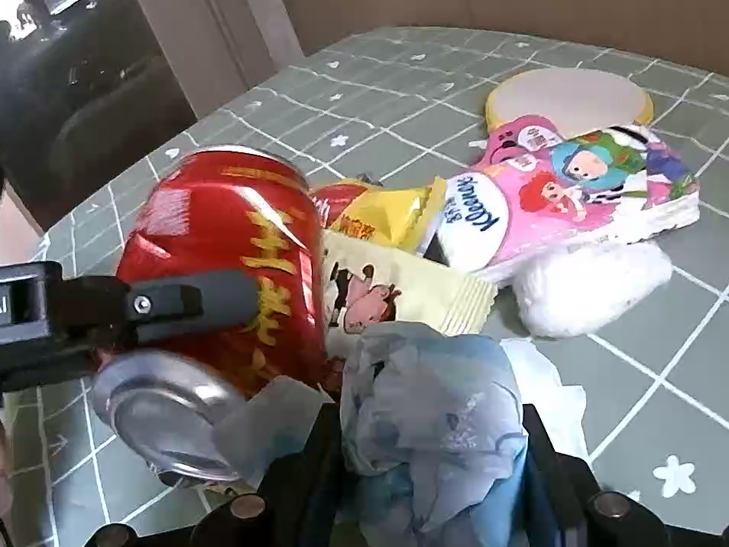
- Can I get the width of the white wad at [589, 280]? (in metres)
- 0.029 metres
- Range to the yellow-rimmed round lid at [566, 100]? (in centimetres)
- 25.6 centimetres
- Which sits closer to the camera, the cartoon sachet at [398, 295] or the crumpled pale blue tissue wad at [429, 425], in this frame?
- the crumpled pale blue tissue wad
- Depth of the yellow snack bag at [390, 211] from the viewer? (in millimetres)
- 178 millimetres
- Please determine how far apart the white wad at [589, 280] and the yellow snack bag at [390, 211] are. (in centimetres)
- 7.8 centimetres
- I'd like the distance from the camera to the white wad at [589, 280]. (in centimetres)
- 15.5 centimetres
